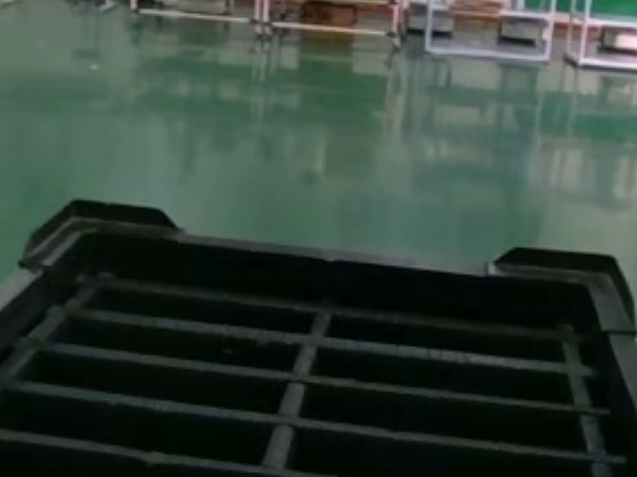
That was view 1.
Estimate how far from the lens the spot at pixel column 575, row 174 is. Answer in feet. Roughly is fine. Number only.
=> 12
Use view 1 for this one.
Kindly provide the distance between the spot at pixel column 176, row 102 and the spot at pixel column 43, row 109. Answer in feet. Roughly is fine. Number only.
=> 2
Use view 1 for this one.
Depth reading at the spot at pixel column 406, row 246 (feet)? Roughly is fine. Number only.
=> 9
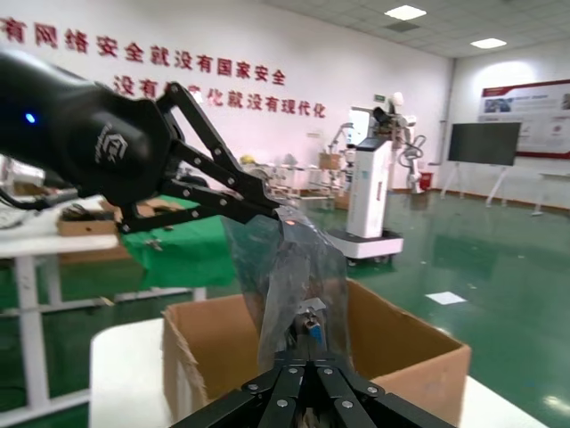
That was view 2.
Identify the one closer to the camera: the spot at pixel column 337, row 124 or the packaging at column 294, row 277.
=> packaging at column 294, row 277
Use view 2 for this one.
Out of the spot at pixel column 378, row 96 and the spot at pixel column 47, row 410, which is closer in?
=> spot at pixel column 47, row 410
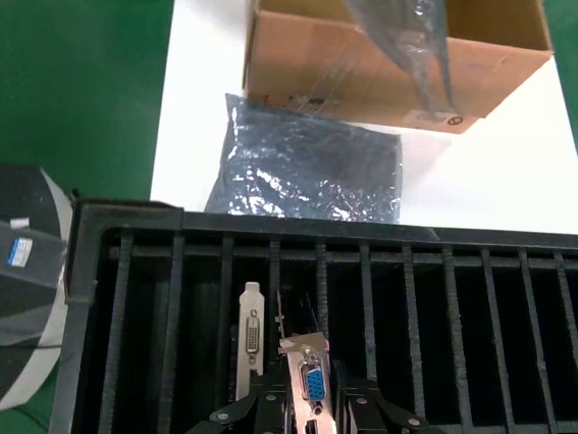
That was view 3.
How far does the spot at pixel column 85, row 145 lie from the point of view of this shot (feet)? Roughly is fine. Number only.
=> 4
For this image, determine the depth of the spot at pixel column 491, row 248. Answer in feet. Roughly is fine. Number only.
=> 1
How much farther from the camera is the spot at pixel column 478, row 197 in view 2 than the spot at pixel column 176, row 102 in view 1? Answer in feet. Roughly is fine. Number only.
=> 8
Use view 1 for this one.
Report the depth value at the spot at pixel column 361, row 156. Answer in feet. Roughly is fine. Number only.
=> 12
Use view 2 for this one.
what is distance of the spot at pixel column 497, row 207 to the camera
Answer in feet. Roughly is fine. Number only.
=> 21
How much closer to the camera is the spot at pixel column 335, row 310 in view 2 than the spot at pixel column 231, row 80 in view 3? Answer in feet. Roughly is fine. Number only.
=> 1
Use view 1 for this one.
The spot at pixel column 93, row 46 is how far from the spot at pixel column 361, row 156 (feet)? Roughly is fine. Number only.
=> 8
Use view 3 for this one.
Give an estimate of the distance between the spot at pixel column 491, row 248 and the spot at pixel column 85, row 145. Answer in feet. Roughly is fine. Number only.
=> 4
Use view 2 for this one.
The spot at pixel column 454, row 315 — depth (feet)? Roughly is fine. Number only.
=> 8
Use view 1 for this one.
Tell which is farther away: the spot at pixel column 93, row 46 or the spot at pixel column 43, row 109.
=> spot at pixel column 93, row 46
